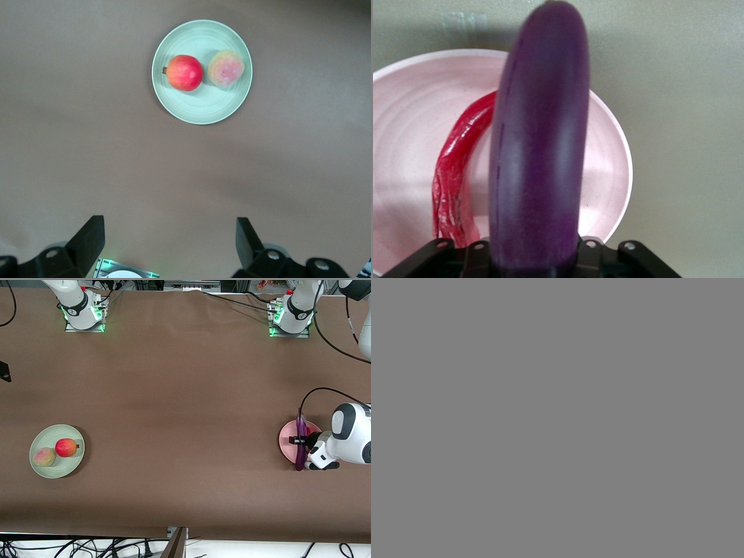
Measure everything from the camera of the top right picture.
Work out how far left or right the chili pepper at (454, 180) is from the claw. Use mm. About 60 millimeters to the left.
